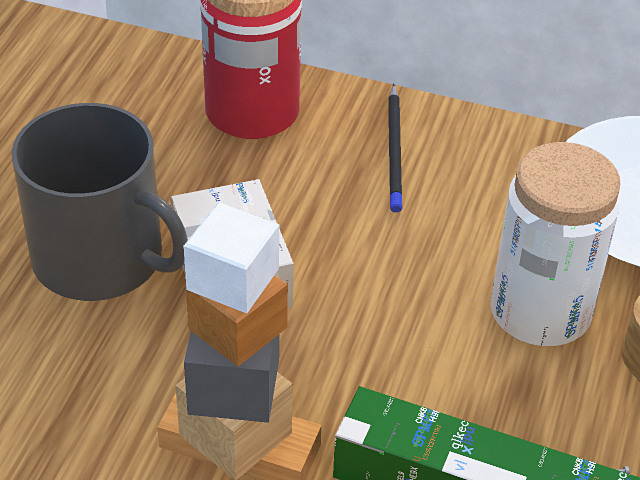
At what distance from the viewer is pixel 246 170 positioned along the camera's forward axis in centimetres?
103.5

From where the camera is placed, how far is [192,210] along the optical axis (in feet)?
3.088

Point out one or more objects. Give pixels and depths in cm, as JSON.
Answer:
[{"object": "mug", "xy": [98, 225], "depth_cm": 89.2}, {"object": "pen", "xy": [395, 151], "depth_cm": 104.1}]

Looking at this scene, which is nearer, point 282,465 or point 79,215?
point 282,465

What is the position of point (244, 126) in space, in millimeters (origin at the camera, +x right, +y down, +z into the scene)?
(-56, -85, 1043)

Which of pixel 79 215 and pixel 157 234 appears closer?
pixel 79 215

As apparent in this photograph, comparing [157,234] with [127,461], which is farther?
[157,234]

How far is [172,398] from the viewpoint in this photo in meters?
0.886

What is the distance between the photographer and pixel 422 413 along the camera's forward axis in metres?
0.827

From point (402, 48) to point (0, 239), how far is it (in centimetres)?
61.5

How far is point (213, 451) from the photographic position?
2.685ft

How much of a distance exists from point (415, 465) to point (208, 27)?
36.6 centimetres

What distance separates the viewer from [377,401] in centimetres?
83.2

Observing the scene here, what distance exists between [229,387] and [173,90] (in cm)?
38.9

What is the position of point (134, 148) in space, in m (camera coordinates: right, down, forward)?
(-0.126, -0.062, 0.946)

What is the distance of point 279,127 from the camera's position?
1.053 m

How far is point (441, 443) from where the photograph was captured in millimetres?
812

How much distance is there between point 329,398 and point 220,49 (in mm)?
273
